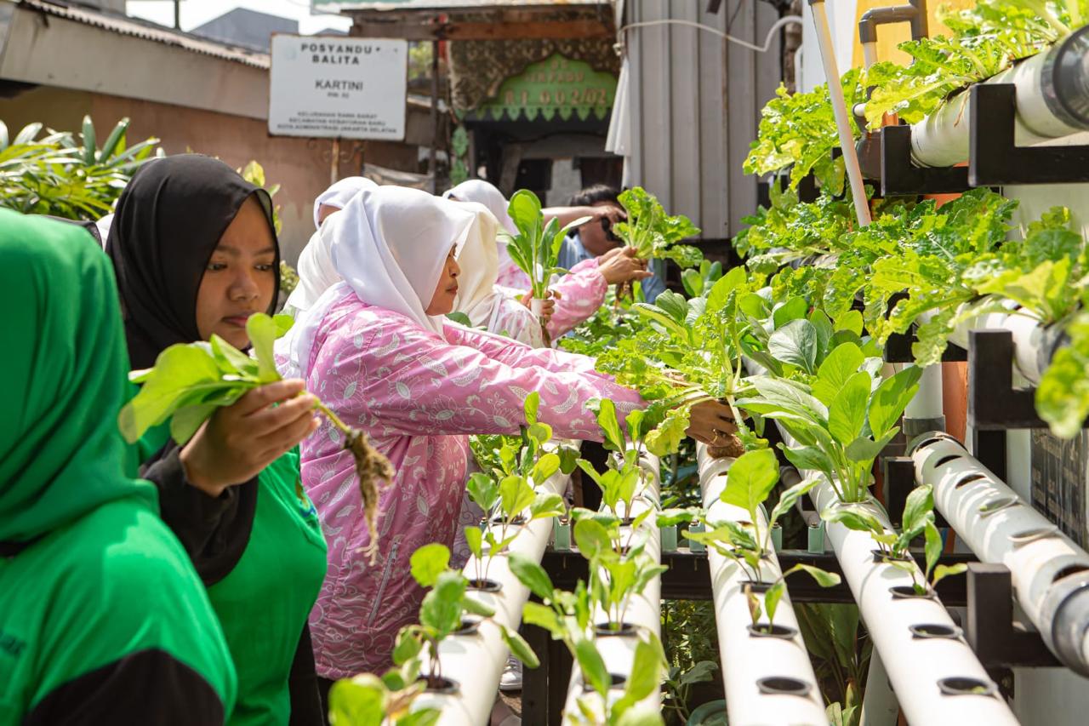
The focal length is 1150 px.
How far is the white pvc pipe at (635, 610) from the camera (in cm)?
130.4
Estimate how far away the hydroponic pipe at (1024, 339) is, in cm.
110.5
